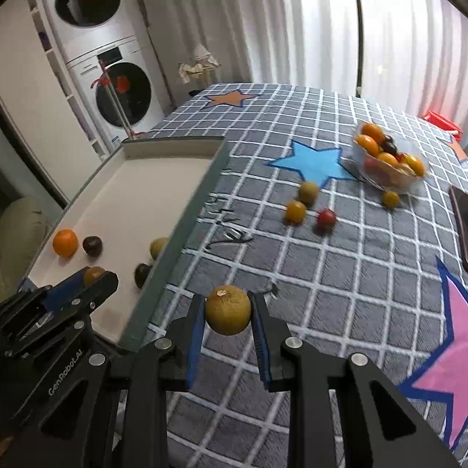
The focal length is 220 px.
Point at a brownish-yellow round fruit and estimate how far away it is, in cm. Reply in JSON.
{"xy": [228, 315], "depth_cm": 10.5}
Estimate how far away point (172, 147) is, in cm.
32.2
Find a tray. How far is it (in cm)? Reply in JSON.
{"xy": [146, 202], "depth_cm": 28.4}
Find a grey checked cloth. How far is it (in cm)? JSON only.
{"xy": [358, 288], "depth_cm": 17.6}
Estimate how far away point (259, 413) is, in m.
0.135
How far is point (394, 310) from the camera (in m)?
0.156
